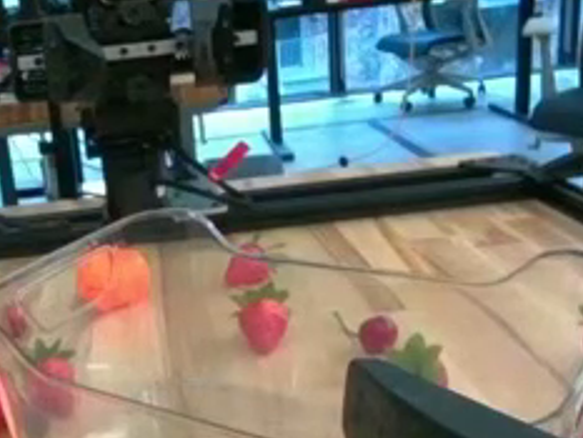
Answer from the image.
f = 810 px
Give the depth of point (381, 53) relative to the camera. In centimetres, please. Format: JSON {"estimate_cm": 393.5}
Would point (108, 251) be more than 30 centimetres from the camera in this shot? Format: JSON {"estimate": true}
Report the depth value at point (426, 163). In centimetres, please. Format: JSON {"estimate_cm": 90.1}
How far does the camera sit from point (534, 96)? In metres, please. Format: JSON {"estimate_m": 3.854}
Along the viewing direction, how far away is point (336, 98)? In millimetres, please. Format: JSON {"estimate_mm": 3957}
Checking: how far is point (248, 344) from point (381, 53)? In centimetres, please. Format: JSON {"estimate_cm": 355.9}
